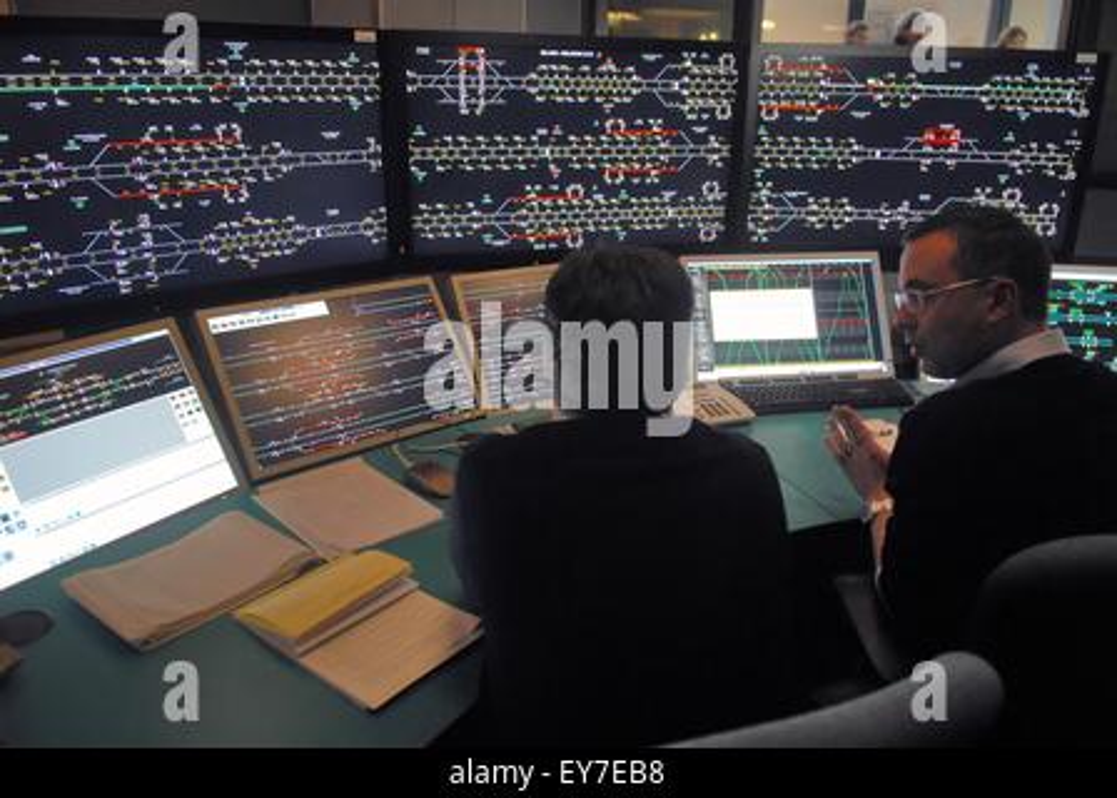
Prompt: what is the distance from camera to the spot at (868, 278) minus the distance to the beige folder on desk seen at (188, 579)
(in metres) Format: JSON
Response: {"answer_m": 0.71}

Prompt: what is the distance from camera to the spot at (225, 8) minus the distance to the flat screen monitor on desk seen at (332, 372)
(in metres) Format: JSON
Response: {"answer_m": 1.00}

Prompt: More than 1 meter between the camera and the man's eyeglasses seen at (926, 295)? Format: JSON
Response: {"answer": true}

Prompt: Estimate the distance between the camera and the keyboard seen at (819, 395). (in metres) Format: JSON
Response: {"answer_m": 2.48}

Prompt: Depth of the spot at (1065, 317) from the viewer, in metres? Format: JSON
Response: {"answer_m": 2.53}

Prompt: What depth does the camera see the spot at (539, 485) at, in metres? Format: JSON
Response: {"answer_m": 1.66}

